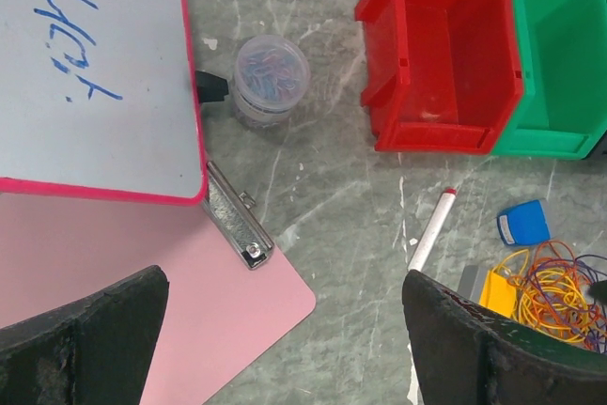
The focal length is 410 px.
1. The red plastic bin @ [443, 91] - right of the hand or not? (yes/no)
yes
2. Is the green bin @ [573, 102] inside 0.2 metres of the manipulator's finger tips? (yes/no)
no
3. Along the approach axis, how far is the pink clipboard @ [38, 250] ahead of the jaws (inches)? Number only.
3.7
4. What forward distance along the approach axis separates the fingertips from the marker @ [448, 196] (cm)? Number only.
19.2
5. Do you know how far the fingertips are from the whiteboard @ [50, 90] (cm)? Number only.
15.5
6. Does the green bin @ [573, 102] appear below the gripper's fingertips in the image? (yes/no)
no
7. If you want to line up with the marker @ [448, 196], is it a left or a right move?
right
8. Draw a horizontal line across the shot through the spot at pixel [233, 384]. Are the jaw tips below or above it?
above
